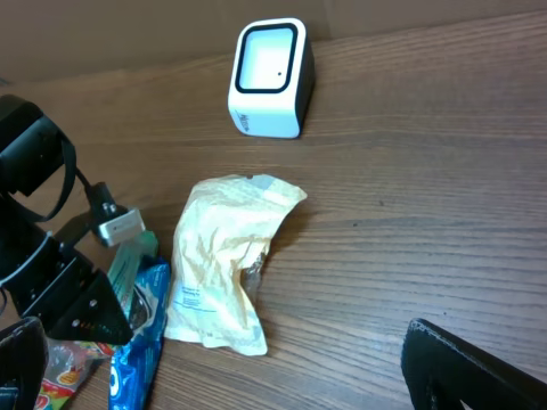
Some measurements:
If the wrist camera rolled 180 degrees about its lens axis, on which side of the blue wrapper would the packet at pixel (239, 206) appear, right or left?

Left

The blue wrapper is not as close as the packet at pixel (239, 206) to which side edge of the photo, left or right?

Right

